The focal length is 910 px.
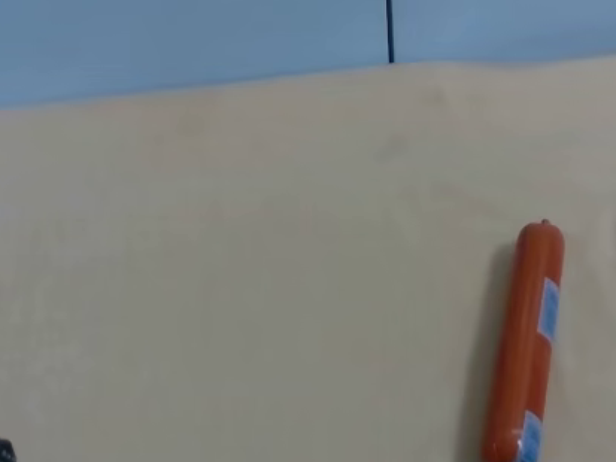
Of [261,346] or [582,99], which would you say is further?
[582,99]

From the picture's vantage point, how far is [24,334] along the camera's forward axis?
1.719 feet

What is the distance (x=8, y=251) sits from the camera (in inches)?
22.75

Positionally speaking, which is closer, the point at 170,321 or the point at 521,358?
the point at 521,358

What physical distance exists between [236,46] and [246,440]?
0.334 meters

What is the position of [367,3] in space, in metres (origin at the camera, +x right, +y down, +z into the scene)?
(0.044, -0.165, 0.671)

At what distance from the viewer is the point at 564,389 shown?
0.458 m

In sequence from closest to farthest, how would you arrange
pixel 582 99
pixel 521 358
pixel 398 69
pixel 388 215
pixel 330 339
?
1. pixel 521 358
2. pixel 330 339
3. pixel 388 215
4. pixel 582 99
5. pixel 398 69

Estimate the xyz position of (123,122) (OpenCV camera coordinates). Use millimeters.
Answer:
(-131, -77, 669)

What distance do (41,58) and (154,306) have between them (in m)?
0.247

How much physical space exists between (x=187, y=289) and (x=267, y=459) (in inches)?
5.17

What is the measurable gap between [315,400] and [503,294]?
0.127m

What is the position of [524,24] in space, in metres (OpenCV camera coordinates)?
(0.163, -0.156, 0.688)

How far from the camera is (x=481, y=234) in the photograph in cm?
54.9

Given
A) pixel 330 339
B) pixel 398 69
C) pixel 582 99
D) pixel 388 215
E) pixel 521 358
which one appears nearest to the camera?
pixel 521 358

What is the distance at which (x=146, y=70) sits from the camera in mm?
694

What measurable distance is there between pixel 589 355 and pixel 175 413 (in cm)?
22.0

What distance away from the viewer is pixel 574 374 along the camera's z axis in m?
0.464

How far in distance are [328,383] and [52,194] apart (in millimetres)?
248

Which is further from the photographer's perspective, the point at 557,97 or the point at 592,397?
the point at 557,97

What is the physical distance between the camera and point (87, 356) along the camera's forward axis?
507 millimetres

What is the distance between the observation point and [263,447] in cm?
45.0

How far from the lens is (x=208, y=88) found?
2.271 feet
